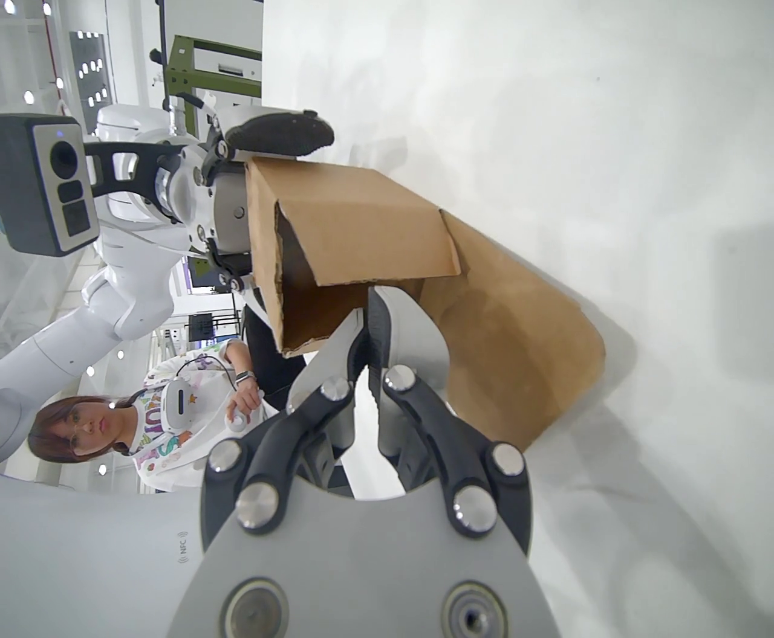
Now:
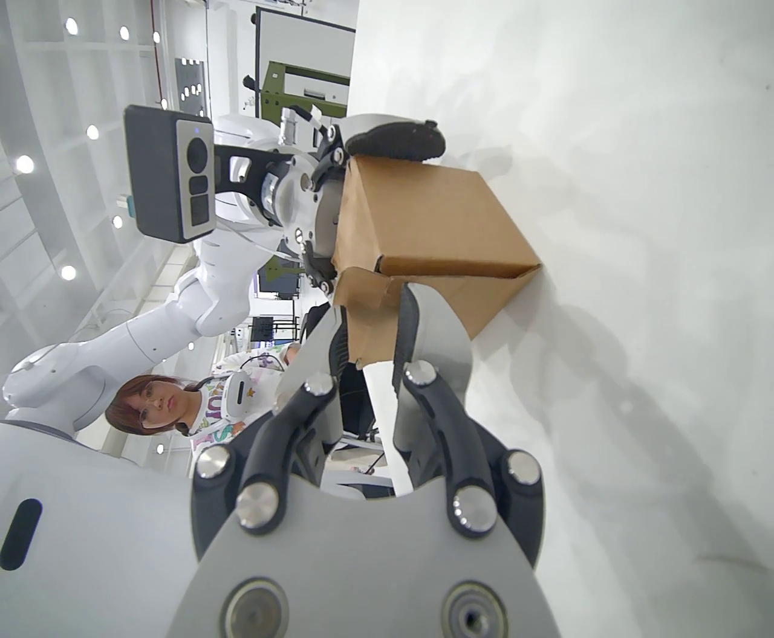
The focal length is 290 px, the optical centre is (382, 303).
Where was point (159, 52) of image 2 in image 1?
[50, 25]
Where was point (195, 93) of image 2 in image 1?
[95, 70]
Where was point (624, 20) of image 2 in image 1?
[488, 16]
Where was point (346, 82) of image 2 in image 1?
[259, 58]
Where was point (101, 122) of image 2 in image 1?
out of view
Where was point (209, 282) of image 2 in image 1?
[120, 284]
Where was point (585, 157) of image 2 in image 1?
[461, 151]
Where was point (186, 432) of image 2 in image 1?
[126, 452]
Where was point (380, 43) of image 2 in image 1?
[286, 21]
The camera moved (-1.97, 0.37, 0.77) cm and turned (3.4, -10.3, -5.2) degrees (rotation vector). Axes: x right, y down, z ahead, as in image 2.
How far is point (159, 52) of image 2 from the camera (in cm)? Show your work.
Match in image 1: (50, 25)
Lens distortion: too large to triangulate
Estimated depth ~ 472.8 cm
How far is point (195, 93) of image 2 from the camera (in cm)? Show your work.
Match in image 1: (95, 70)
Lens distortion: too large to triangulate
Estimated depth ~ 515.1 cm
